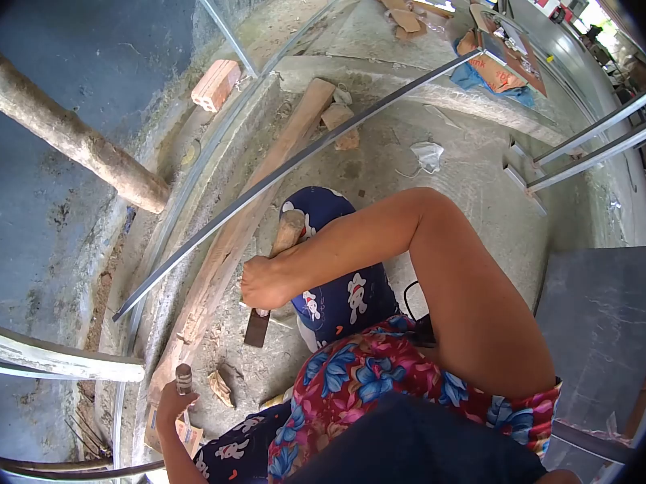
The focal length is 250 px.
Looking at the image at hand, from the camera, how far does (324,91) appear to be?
652mm

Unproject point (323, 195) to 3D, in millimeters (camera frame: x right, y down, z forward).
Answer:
(1, -64, 338)

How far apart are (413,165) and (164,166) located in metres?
0.759

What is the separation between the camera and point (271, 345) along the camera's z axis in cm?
64.4

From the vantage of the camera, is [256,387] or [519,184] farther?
[519,184]

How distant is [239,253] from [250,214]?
0.106 metres

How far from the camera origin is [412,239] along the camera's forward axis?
287mm

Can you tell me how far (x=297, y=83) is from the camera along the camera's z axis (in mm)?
696

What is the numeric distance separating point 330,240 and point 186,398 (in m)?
0.417

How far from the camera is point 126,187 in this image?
416mm

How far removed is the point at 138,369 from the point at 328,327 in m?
0.517

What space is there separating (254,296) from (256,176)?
394mm

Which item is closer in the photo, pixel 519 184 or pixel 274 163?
pixel 274 163

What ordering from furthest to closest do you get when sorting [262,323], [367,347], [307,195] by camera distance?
[262,323]
[307,195]
[367,347]

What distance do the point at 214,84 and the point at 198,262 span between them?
51.6 centimetres

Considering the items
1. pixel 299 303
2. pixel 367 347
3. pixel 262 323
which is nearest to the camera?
pixel 367 347

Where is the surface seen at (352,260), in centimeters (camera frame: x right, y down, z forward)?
(3.4, 2.1, 29.0)

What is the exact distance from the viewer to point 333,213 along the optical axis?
329 millimetres

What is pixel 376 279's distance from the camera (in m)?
0.382

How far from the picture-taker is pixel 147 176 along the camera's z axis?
0.452 m

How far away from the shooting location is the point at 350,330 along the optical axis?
39.7 centimetres

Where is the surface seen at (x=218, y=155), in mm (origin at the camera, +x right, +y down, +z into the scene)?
(-270, -227, 587)
